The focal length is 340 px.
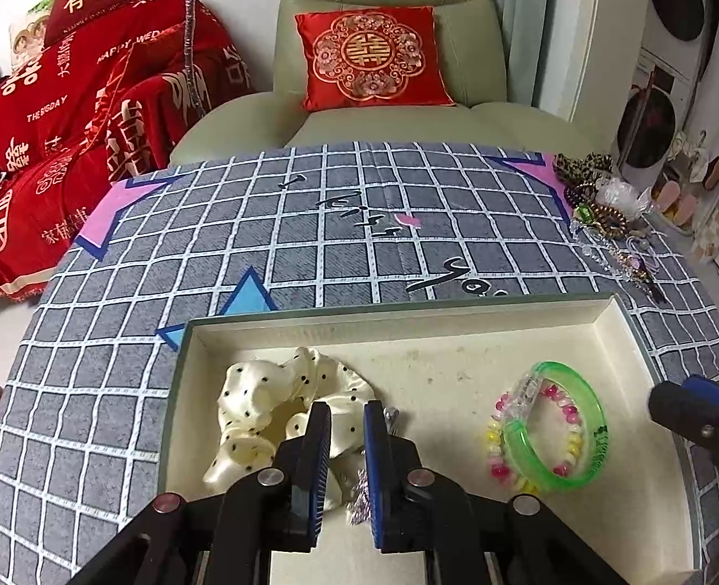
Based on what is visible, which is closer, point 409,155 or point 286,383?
point 286,383

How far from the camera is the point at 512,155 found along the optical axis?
408 millimetres

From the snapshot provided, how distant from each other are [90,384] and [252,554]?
230 mm

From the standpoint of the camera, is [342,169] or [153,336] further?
[342,169]

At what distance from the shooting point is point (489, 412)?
0.582ft

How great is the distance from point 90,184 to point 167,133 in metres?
0.30

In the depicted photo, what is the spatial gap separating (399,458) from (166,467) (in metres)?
0.12

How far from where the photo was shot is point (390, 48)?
77.5 cm

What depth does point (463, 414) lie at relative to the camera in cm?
17.8

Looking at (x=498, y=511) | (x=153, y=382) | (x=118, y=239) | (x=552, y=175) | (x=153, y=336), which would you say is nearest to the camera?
(x=498, y=511)

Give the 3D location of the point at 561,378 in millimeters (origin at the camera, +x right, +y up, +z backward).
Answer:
(126, -50, -181)

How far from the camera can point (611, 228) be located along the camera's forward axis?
0.989 ft

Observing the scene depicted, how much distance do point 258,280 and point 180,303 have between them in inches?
2.55

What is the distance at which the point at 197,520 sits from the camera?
0.182ft

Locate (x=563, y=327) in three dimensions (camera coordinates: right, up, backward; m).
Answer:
(0.151, -0.023, -0.218)

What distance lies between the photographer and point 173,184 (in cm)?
36.9

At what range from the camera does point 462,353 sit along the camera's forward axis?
204 mm

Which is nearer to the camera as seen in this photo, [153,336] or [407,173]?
[153,336]

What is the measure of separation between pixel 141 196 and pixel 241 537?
0.43 meters

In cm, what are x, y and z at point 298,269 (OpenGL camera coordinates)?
(-4.7, 1.8, -25.8)

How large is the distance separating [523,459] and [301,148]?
40.7cm

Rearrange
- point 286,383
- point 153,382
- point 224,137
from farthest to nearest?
point 224,137, point 153,382, point 286,383

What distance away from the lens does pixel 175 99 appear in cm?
68.0
